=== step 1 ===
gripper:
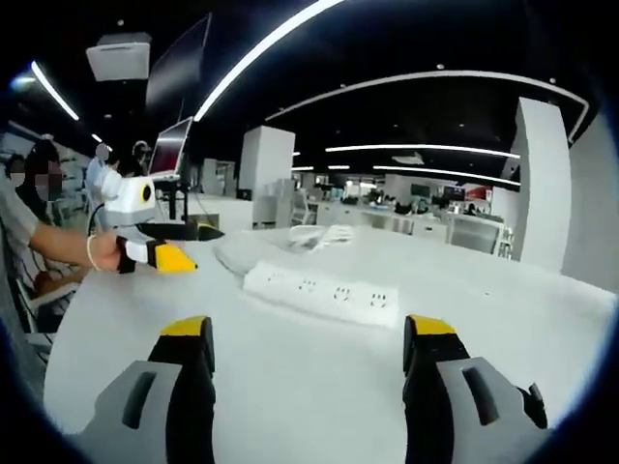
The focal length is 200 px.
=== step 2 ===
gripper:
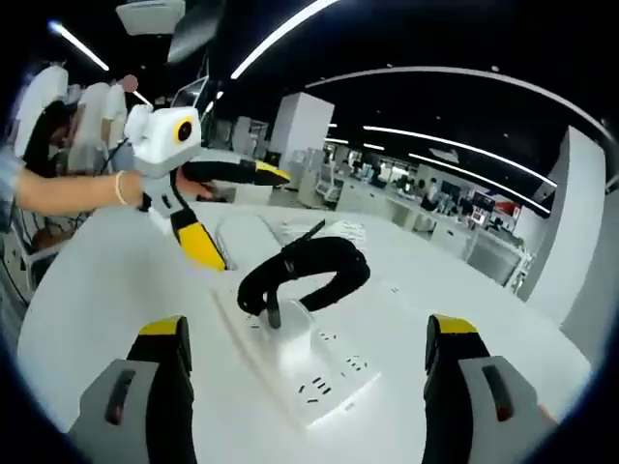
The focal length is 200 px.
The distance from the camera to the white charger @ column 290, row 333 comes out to 129 mm.
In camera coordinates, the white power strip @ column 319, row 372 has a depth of 141 mm.
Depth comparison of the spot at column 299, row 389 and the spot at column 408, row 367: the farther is the spot at column 408, row 367.
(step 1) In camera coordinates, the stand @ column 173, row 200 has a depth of 795 mm.
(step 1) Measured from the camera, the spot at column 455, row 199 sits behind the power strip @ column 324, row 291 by 3767 mm.
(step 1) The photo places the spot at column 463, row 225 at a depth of 1154 mm.
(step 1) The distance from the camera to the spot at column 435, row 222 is 2065 mm.
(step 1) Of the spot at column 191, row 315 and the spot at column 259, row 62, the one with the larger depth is the spot at column 259, row 62.
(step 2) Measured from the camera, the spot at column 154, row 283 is 208 mm away.
